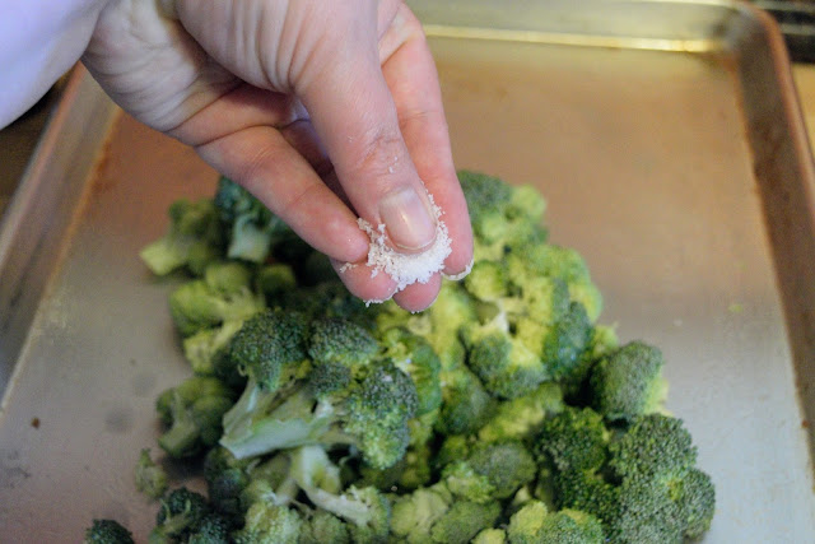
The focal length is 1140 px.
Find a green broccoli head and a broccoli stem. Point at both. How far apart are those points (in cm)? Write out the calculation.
Green broccoli head: pixel (382, 414), depth ≈ 35.5 cm
Broccoli stem: pixel (274, 423), depth ≈ 35.9 cm
Gap across the image ≈ 3.4 cm
Depth gap = 35.9 − 35.5 = 0.4 cm
Total distance = √(gap across the image² + depth gap²) = √(3.4² + 0.4²) = 3.4 cm
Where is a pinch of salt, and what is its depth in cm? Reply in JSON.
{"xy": [406, 261], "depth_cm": 32.8}
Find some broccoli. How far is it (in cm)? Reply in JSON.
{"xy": [317, 390], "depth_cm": 35.6}
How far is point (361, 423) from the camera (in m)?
0.356
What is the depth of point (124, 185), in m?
0.474
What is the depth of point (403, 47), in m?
0.378
